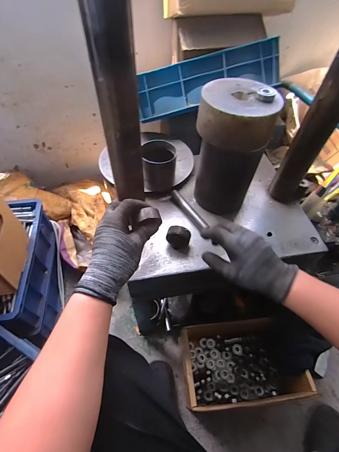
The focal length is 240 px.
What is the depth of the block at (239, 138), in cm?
53.0
